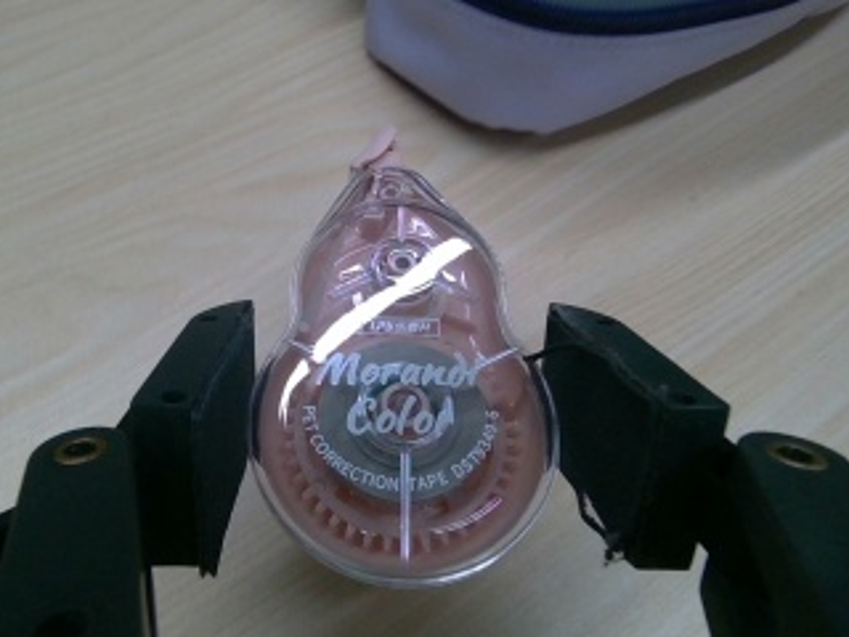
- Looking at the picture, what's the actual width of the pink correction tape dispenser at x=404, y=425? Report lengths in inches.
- That'd be about 1.8 in.
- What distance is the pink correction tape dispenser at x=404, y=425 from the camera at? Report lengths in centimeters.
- It's roughly 7.8 cm from the lens.
